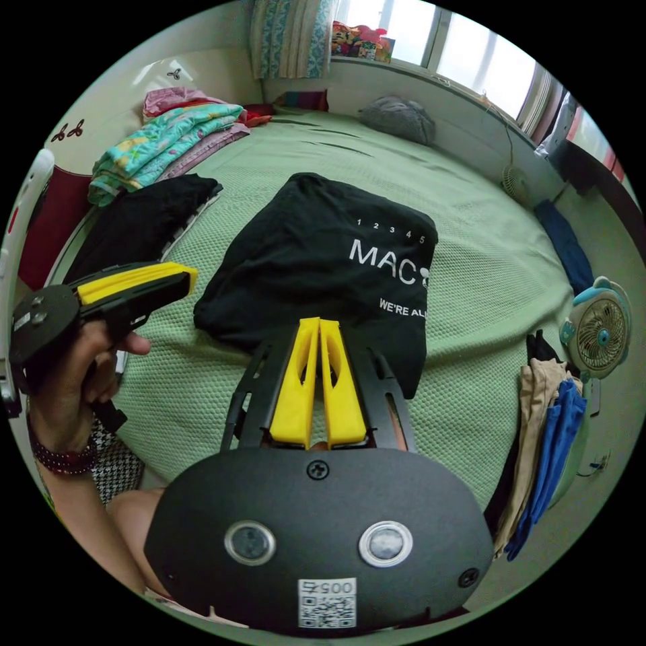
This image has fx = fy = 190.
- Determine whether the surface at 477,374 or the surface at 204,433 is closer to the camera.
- The surface at 204,433
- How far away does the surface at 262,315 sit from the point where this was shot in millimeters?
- 213 mm
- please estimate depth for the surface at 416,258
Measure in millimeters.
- 265 mm
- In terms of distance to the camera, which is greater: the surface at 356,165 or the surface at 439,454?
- The surface at 356,165
